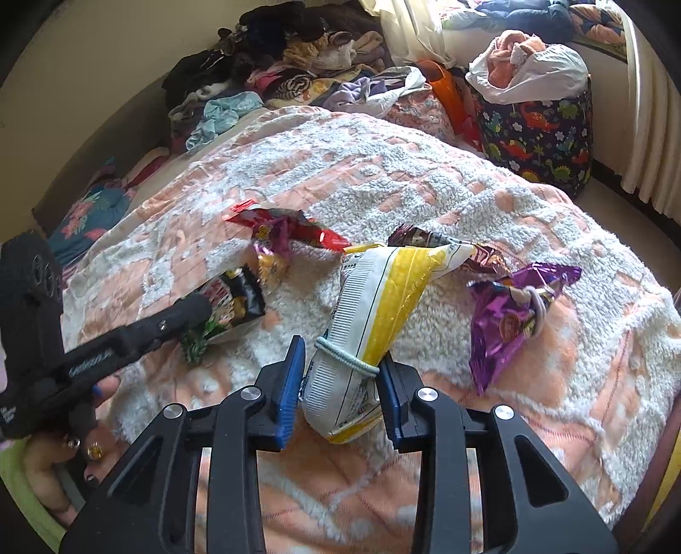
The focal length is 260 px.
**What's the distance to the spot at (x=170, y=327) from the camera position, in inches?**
5 in

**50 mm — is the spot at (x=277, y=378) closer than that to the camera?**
no

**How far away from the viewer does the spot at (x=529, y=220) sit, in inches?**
6 in

